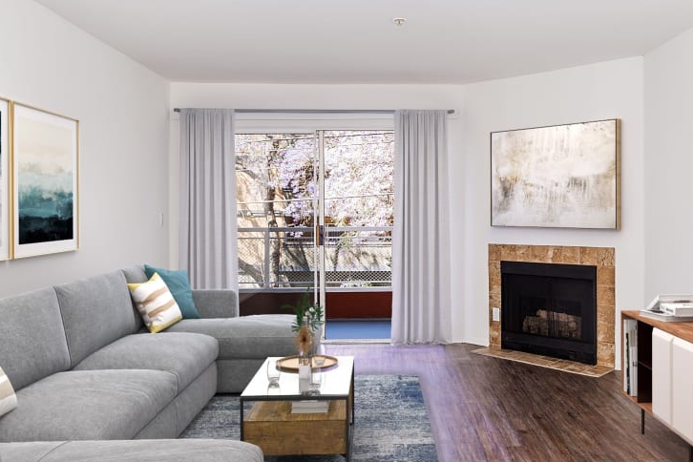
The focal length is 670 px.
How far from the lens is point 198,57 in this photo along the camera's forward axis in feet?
17.6

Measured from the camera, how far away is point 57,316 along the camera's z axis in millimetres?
3735

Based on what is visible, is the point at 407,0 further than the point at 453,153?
No

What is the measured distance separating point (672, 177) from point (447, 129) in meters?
2.32

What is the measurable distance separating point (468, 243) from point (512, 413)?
2.39 meters

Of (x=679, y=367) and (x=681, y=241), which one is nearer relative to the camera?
(x=679, y=367)

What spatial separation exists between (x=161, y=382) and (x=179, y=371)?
29cm

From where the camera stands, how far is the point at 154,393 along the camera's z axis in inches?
131

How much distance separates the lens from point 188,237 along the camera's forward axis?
6342 mm

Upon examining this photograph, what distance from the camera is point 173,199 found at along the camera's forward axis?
6455mm

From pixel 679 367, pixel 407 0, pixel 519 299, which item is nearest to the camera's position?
pixel 679 367

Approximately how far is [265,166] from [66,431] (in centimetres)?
404

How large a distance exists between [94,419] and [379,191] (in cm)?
404

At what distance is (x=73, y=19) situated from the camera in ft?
14.6

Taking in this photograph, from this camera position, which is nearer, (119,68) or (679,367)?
(679,367)

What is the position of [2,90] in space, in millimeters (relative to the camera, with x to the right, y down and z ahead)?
(-1851, -767, 3859)

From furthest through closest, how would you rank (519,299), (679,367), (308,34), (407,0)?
(519,299) > (308,34) > (407,0) > (679,367)

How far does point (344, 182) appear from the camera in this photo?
6.48 meters

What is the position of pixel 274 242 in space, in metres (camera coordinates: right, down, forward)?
(-0.68, 0.11, 6.56)

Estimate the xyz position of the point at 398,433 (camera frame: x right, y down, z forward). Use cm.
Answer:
(30, 116, 381)

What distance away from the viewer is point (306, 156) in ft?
21.3

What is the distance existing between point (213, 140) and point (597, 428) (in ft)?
13.7

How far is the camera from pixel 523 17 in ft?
13.3
